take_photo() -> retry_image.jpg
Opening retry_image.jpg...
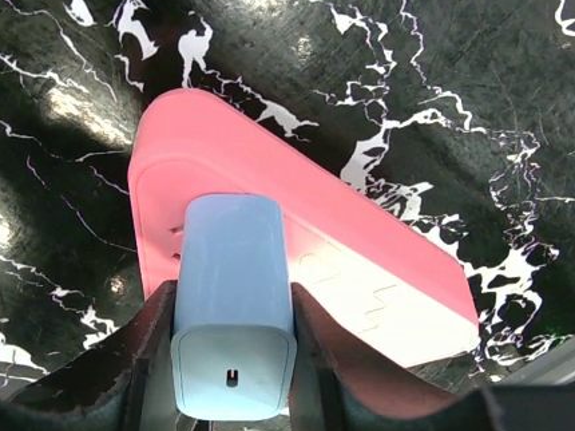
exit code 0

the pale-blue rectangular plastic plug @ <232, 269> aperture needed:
0.026 m.
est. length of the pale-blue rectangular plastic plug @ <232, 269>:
0.058 m.
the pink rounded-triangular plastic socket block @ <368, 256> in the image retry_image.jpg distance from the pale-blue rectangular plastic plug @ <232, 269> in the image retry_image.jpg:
0.052 m.
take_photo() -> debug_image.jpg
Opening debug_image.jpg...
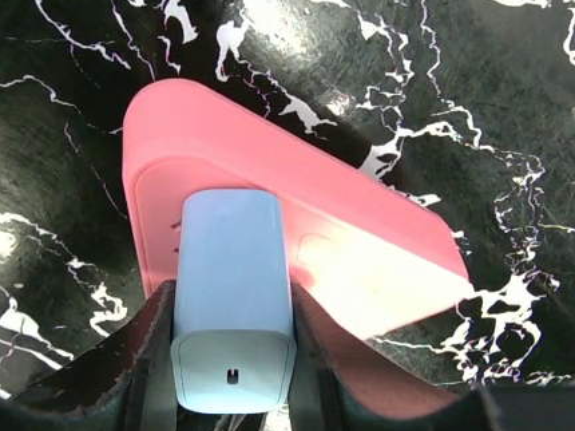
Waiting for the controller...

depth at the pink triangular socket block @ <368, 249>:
0.159 m.
